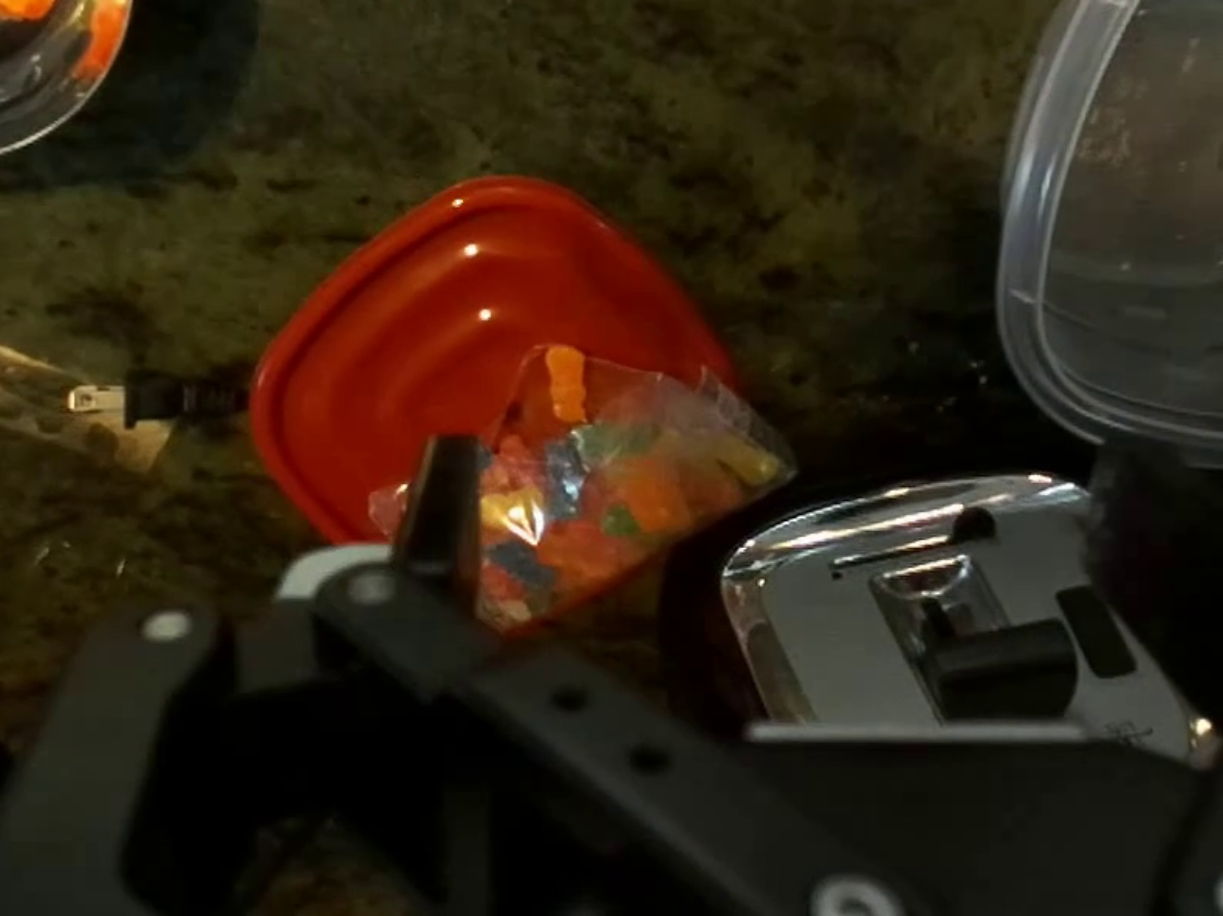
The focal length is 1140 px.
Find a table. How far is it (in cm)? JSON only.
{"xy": [804, 222], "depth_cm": 39.2}
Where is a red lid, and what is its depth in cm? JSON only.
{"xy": [384, 359], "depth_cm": 39.6}
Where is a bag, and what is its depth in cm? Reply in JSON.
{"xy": [596, 481], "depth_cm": 39.2}
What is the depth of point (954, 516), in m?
0.38
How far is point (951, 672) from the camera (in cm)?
30.1
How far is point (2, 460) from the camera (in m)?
0.42
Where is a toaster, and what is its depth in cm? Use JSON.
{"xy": [849, 636], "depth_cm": 35.5}
